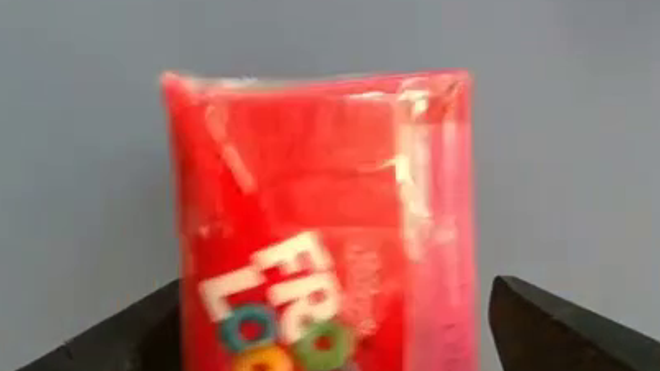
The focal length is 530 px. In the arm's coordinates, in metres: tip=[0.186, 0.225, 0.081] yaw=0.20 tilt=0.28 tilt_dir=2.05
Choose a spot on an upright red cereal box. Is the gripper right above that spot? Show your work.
Upright red cereal box: at (319, 284)
Where the gripper would land: (357, 305)
Error right in the image ≈ -0.006 m
Error up in the image ≈ 0.012 m
Image right, in the arm's axes = (cos(yaw), sin(yaw)) = (cos(0.20), sin(0.20)) = (0.980, 0.199)
Image up, in the arm's axes = (-sin(yaw), cos(yaw)) = (-0.199, 0.980)
Move = error right * image right + error up * image up = -0.006 * (0.980, 0.199) + 0.012 * (-0.199, 0.980) = (-0.008, 0.011) m
New position = tip + move = (0.186, 0.225) + (-0.008, 0.011) = (0.178, 0.236) m
Distance to move = sqrt((-0.008)^2 + 0.011^2) = 0.014 m
Lined up (within 0.02 m)? 0.014 < 0.02, so yes
